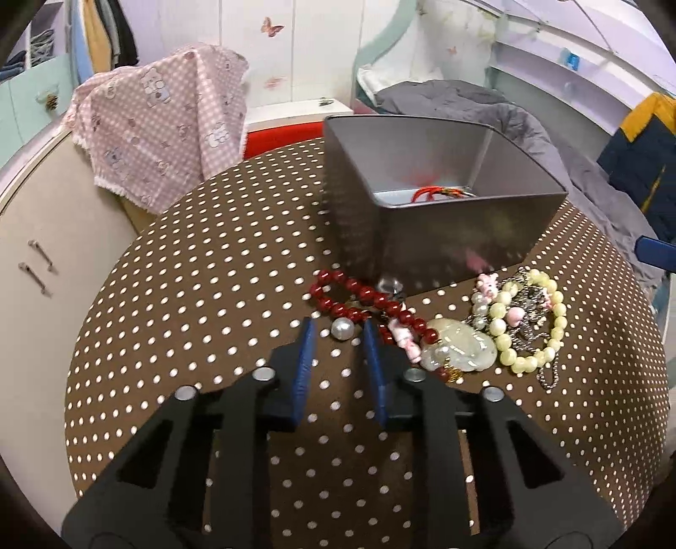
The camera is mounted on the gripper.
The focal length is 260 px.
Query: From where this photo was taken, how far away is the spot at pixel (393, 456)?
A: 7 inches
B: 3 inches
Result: B
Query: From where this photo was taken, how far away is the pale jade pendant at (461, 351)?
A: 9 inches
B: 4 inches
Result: B
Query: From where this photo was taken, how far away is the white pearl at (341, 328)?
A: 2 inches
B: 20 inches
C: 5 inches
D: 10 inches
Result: C
